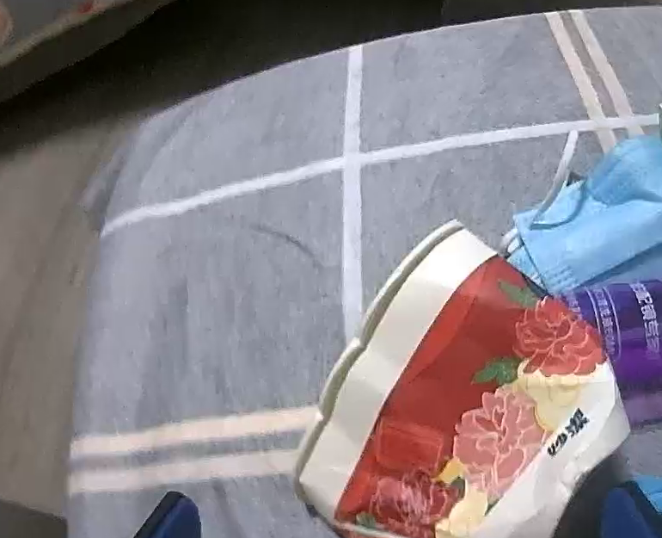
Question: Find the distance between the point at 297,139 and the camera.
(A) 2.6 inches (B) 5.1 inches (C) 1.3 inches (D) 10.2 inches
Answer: (D)

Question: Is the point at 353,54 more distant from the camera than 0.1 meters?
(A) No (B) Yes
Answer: (B)

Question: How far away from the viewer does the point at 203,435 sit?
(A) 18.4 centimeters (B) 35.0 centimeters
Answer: (A)

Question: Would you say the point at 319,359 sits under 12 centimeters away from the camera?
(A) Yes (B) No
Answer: (B)

